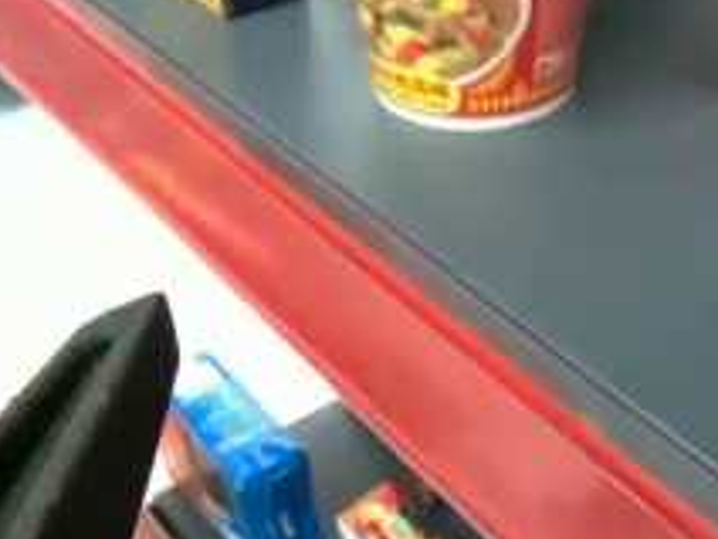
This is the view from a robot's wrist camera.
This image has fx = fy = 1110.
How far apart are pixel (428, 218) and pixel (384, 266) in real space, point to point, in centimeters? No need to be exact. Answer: approximately 2 cm
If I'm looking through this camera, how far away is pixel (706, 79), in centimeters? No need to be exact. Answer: approximately 37 cm
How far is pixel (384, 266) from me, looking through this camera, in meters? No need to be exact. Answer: approximately 0.31 m
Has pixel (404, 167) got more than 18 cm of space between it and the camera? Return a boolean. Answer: true
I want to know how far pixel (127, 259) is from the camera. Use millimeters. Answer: approximately 1754 mm
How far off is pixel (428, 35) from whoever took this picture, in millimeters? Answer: approximately 340 mm
